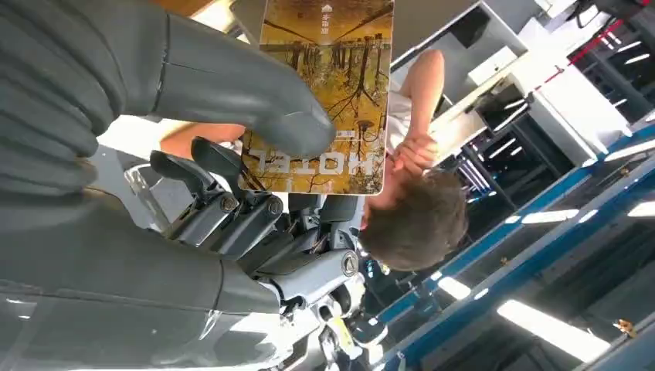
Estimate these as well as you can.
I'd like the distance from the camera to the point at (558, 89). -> 4.78 m
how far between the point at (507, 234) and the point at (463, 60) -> 2.43 m
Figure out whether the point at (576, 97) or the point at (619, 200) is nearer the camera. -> the point at (619, 200)
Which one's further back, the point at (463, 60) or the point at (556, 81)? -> the point at (556, 81)
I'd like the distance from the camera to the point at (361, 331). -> 2.08 m
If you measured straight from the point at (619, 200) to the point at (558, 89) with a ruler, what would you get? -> 2.08 m
